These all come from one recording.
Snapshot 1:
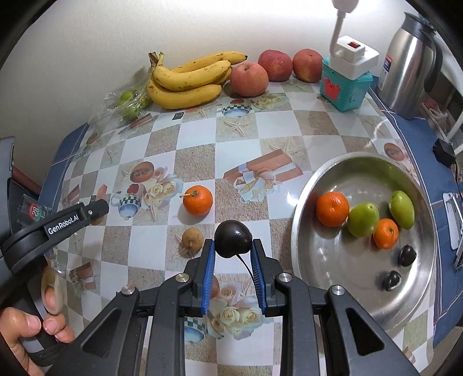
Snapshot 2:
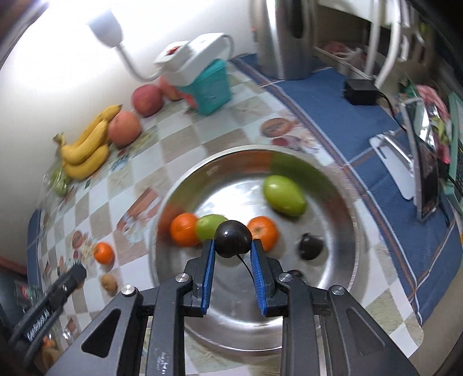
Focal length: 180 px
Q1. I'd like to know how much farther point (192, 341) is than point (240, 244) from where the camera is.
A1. roughly 4.7 centimeters

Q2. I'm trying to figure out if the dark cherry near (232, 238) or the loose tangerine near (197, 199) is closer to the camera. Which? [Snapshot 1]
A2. the dark cherry

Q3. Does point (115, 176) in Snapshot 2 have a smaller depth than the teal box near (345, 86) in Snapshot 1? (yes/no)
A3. no

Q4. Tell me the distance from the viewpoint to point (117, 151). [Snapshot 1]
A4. roughly 30.4 centimeters

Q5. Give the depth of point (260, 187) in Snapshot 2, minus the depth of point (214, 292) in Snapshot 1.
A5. 3.4 centimeters

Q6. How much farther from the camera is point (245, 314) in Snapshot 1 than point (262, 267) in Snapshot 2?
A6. 7.8 centimeters

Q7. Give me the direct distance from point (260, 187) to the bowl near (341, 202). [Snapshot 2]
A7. roughly 9.9 centimeters

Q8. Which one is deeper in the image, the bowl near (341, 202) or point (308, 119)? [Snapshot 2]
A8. point (308, 119)

